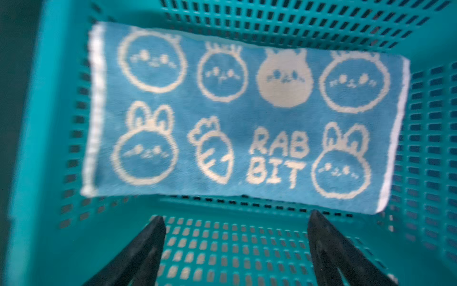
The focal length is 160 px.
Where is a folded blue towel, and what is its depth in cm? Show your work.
Location: (222, 118)
Endpoints: (90, 109), (400, 128)
Span in pixels = √((400 - 90)² + (128 - 109)²) = 311 px
Actual span ≈ 26.7 cm
Distance = focal length × actual span / span in pixels = 160 × 26.7 / 311 = 13.7 cm
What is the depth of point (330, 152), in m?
0.145
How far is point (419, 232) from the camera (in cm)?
15.0
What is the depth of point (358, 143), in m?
0.146
